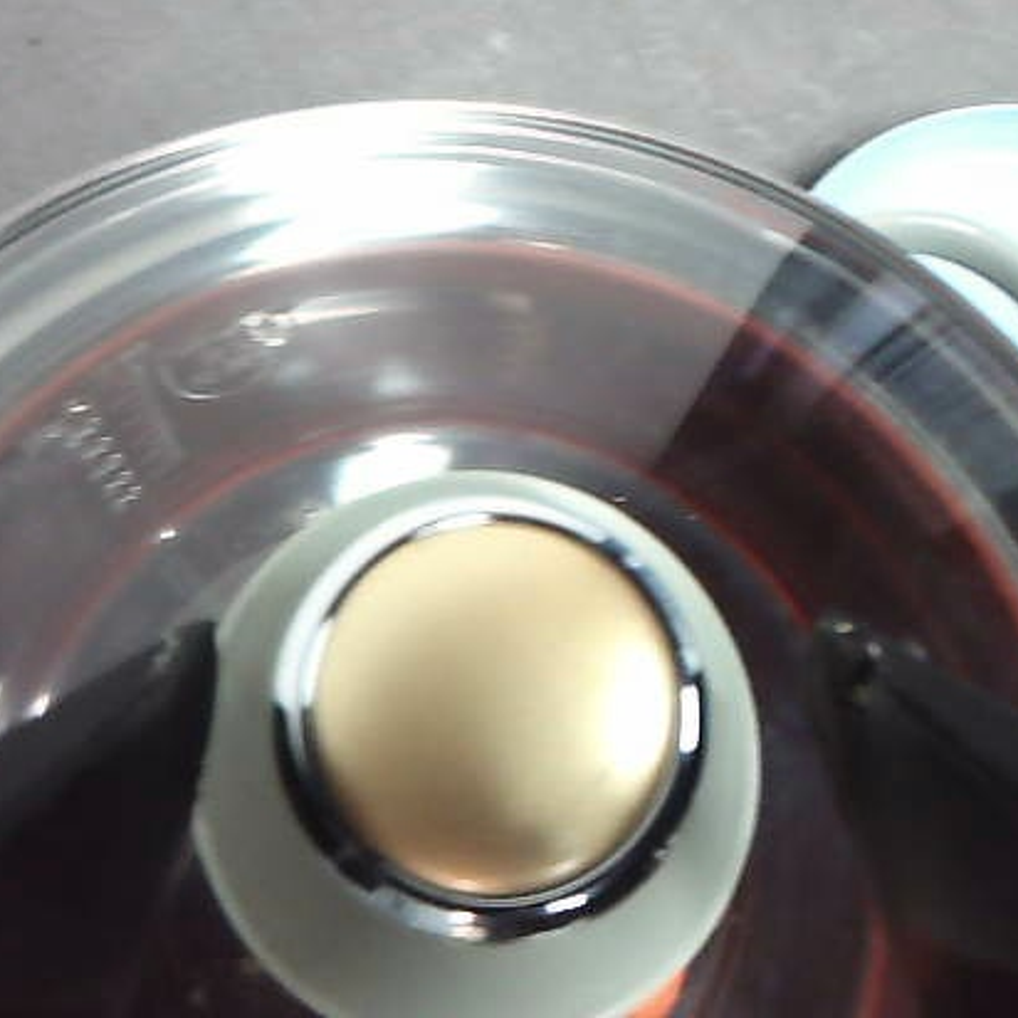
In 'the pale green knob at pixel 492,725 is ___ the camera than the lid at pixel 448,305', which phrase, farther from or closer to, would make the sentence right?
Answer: Closer to.
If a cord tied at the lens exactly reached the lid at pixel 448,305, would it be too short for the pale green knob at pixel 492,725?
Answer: No.
